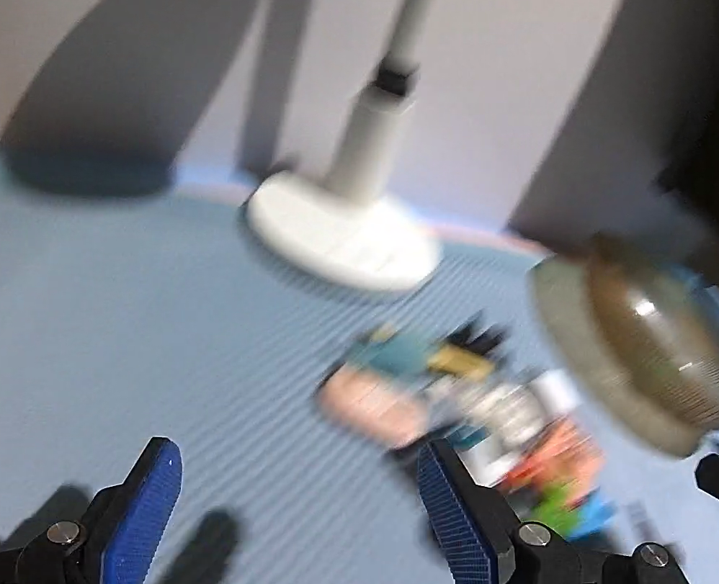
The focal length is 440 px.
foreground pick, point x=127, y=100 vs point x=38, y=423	point x=38, y=423
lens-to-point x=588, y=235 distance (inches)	21.9
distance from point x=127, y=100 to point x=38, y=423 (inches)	11.5
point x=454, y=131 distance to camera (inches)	16.5
